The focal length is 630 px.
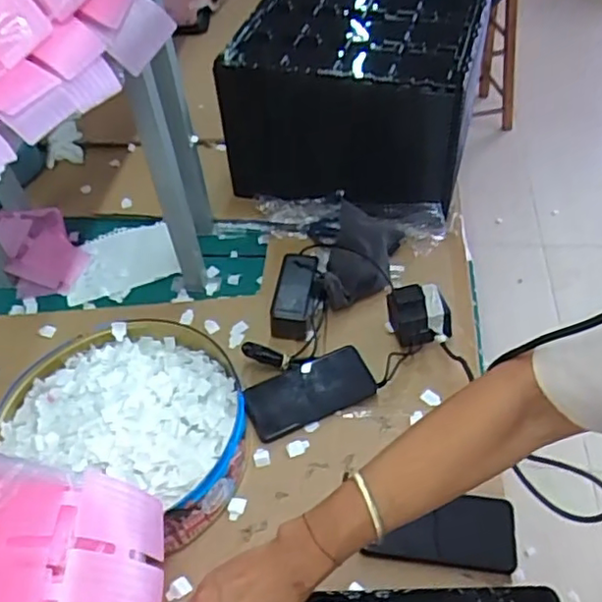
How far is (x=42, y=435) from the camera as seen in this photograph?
756 millimetres

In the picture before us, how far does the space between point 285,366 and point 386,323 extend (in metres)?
0.17

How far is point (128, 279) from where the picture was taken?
1002 mm

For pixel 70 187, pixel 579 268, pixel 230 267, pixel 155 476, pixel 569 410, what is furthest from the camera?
pixel 579 268

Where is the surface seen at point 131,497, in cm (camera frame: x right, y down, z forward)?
(-16.3, 18.9, 60.2)

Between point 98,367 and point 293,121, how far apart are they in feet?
1.59

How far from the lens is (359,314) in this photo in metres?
0.93

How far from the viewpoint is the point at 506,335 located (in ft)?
6.13

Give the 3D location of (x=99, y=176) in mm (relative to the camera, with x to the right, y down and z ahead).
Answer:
(-393, -243, 1218)

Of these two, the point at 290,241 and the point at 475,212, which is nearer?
the point at 290,241

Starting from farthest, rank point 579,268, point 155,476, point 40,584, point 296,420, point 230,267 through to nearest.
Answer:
point 579,268 → point 230,267 → point 296,420 → point 155,476 → point 40,584

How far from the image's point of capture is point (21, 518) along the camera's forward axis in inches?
21.09

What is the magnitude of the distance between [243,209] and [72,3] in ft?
1.87

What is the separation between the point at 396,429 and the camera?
2.585 feet

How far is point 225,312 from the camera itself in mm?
942

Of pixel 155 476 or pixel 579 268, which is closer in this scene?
pixel 155 476

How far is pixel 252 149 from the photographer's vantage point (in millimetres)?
1025

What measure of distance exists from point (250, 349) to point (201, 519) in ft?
0.77

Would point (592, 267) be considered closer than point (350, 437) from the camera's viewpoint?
No

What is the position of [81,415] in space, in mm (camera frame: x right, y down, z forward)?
(-269, 140, 764)

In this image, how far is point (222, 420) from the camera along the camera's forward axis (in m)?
0.78

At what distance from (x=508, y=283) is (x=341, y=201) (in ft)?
3.52

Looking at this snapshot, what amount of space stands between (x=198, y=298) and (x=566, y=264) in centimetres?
139.9
